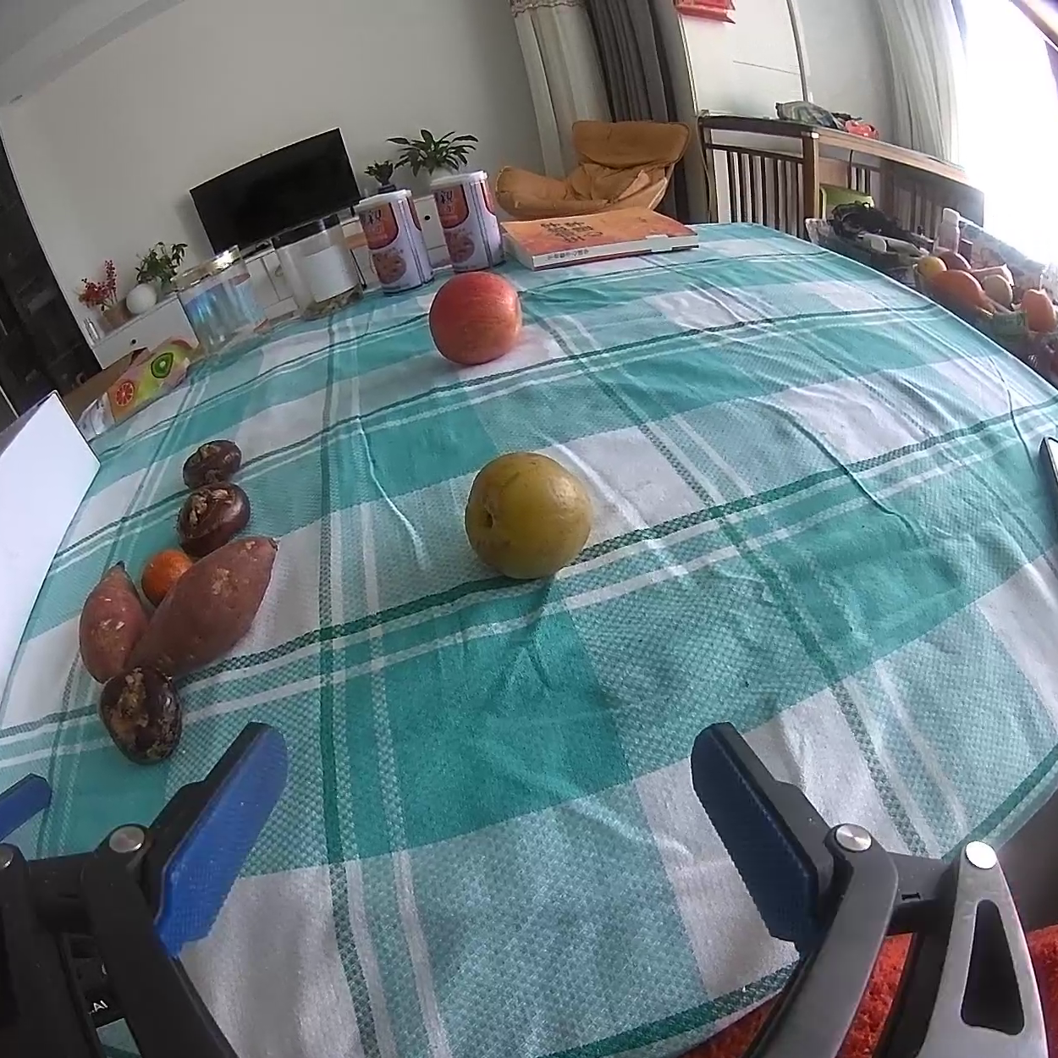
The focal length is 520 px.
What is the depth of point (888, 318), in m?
0.32
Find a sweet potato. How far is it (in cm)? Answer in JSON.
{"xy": [203, 616], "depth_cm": 19.6}
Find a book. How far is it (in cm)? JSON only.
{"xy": [551, 242], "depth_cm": 48.3}
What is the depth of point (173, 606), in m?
0.20
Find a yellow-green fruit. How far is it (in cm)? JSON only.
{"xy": [527, 517], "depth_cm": 18.4}
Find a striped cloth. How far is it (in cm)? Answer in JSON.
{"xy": [489, 891], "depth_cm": 13.2}
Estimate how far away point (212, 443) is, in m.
0.32
